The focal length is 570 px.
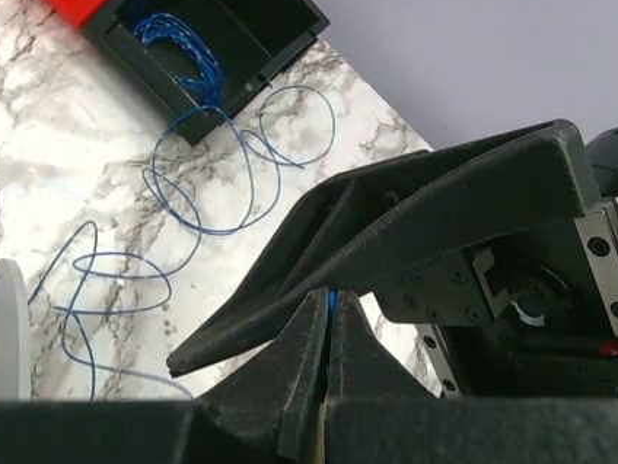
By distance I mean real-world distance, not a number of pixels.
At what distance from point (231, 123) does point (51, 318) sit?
234mm

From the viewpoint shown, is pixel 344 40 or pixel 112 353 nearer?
pixel 112 353

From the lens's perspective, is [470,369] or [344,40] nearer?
[470,369]

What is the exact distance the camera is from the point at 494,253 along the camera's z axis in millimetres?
177

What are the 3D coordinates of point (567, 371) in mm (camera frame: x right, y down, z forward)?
(77, 42, 164)

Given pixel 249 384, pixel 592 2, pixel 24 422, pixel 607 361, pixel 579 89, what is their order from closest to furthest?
pixel 24 422, pixel 249 384, pixel 607 361, pixel 592 2, pixel 579 89

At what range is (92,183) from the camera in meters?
0.439

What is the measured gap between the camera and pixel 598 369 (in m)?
0.156

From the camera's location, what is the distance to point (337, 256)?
0.499ft

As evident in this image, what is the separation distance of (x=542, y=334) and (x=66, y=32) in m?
0.442

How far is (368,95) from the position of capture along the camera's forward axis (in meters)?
0.666

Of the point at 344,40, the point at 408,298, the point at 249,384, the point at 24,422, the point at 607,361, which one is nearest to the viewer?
the point at 24,422

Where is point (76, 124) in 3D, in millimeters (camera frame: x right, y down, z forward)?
(-175, -81, 448)

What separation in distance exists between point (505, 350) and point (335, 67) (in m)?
0.519

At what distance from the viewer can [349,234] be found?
0.180 meters

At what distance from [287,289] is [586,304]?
0.294 feet

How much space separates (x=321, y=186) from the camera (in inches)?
7.80

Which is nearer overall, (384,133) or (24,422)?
(24,422)

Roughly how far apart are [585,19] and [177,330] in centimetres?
50.0

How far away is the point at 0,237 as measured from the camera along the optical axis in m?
0.391

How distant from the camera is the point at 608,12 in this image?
552 millimetres

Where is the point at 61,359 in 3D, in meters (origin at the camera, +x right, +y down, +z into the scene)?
(-0.160, 0.083, 0.385)

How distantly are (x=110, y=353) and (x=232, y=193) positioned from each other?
172 mm
